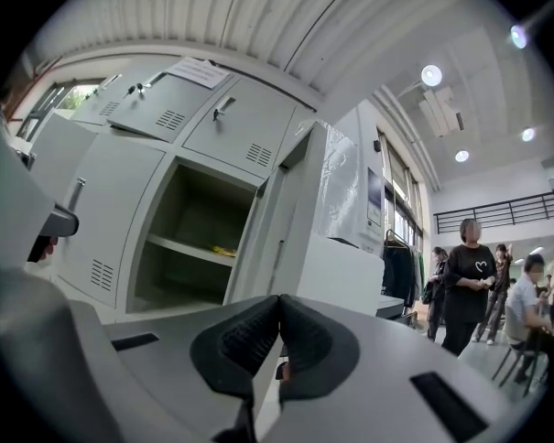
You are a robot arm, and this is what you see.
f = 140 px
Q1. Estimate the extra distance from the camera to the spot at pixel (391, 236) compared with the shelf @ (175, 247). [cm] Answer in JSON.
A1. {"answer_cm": 118.0}

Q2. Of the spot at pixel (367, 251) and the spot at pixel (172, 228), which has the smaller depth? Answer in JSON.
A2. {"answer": "spot at pixel (172, 228)"}

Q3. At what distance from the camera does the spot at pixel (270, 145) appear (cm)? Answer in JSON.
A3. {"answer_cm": 42.7}

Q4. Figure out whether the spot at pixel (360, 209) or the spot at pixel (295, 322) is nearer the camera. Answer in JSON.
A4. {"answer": "spot at pixel (295, 322)"}

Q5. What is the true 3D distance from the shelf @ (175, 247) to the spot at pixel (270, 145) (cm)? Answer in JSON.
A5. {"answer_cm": 41.7}

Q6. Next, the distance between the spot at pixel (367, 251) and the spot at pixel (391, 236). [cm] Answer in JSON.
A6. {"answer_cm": 57.4}

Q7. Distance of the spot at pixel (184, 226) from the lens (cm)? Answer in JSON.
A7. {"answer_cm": 61.9}

